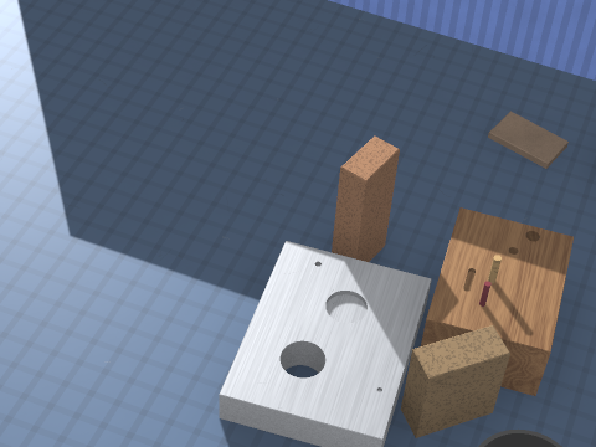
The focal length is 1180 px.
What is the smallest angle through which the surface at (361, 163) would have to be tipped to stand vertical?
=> 90°
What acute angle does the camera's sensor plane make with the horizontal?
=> 43°
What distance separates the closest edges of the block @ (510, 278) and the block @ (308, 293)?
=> 6 mm
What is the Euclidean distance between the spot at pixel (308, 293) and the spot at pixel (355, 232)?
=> 62 mm
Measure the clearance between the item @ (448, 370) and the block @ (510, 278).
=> 5 mm
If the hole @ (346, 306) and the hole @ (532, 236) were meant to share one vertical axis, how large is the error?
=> 161 mm
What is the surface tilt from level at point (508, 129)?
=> 0°
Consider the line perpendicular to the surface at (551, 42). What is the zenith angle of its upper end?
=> 90°
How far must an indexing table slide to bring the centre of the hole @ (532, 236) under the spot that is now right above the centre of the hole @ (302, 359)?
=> 214 mm
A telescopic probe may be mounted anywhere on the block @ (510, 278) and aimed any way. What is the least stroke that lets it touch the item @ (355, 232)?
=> 55 mm
